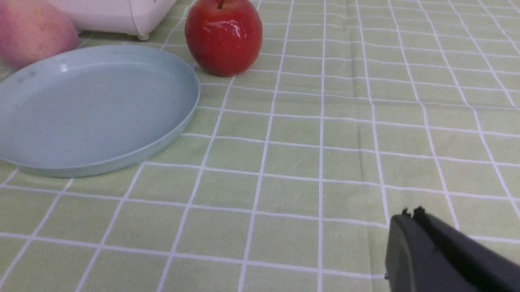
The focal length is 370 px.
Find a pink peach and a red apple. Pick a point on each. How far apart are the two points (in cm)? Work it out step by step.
Pink peach: at (35, 30), depth ≈ 35.6 cm
Red apple: at (224, 37), depth ≈ 35.0 cm
Offset in the image plane ≈ 18.3 cm
Depth offset = 35.6 - 35.0 = 0.6 cm
Distance = sqrt(offset in the image plane^2 + depth offset^2) = sqrt(18.3^2 + 0.6^2) = 18.3 cm
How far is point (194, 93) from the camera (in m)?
0.347
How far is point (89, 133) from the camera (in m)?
0.323
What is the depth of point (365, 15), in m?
0.516
